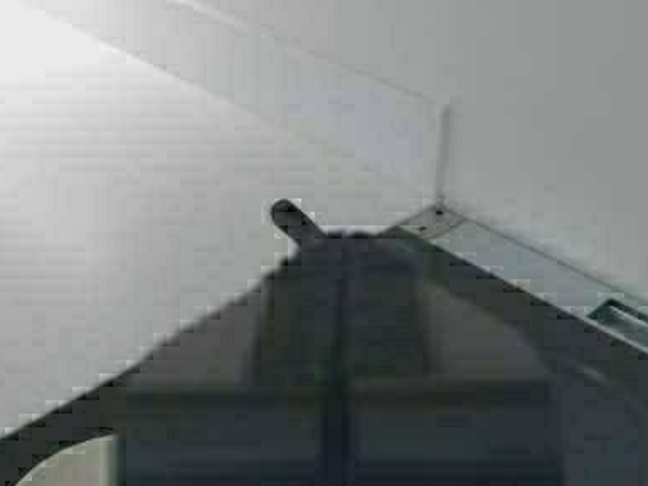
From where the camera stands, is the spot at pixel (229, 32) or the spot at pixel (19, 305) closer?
spot at pixel (19, 305)

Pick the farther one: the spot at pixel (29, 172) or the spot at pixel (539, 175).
spot at pixel (29, 172)

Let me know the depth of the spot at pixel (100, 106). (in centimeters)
110.8

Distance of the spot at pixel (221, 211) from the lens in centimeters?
94.4

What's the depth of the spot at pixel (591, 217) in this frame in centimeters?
82.2

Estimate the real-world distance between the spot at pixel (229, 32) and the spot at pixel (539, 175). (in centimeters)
36.6

